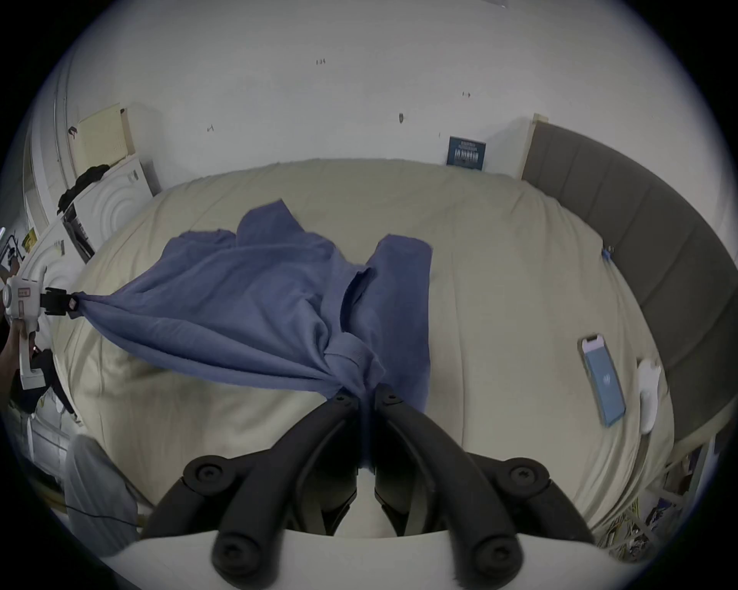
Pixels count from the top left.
Distance of pixel (442, 404) from the lens? Roughly is fine.

0.19 m

Distance of pixel (457, 286) from the lens? Roughly is fine.

0.29 m

Distance of pixel (462, 168) from the lens? Roughly is fine.

0.73 m

Distance of pixel (191, 218) from the lens? Roughly is fine.

0.47 m

Distance of pixel (486, 173) from the lens? Roughly is fine.

0.71 m

Distance of pixel (545, 408) from the lens? Roughly is fine.

0.18 m

